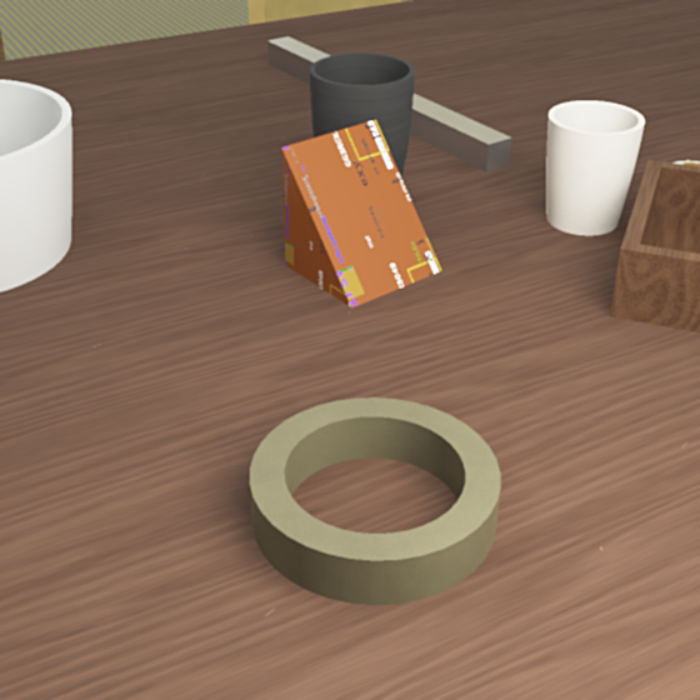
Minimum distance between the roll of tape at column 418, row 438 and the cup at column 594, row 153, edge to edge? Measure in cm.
24.3
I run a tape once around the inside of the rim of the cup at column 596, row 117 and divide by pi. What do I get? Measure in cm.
5.2
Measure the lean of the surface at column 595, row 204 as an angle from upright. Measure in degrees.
6
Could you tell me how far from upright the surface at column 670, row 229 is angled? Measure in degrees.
90
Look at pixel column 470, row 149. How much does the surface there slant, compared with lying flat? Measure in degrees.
90
